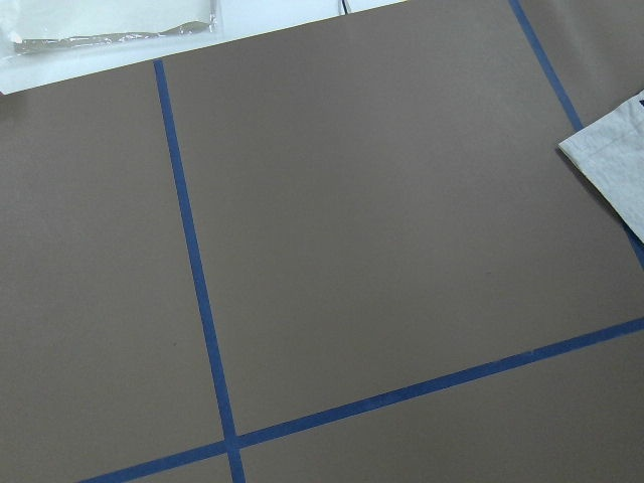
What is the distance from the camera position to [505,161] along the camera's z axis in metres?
0.466

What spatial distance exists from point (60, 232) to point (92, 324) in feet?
0.323

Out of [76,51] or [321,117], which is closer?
[321,117]

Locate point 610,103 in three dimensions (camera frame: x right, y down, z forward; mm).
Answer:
(299, -147, 485)

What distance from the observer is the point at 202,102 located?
1.621ft

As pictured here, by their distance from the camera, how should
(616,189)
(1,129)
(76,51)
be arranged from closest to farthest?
(616,189) → (1,129) → (76,51)

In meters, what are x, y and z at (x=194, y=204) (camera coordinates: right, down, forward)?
(-0.125, -0.039, 0.459)

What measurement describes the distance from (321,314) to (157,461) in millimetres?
184

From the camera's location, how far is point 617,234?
1.447 feet

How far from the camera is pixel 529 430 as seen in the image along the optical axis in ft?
1.283

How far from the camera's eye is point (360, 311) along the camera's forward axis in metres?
0.424

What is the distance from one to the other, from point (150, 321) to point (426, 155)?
309 millimetres

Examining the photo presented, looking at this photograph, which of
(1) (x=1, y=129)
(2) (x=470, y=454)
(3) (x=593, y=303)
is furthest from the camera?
(1) (x=1, y=129)

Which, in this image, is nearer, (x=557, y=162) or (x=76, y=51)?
(x=557, y=162)

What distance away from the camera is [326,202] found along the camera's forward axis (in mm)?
457

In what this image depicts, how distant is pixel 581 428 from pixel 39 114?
0.602 m

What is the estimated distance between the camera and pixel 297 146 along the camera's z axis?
0.476 metres

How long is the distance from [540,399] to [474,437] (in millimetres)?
66

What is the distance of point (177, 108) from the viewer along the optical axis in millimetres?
493

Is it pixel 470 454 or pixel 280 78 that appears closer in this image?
pixel 470 454

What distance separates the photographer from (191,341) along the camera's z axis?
16.50 inches

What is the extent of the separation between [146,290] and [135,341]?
0.155 ft

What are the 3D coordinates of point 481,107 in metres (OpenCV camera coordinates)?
(0.165, -0.142, 0.486)
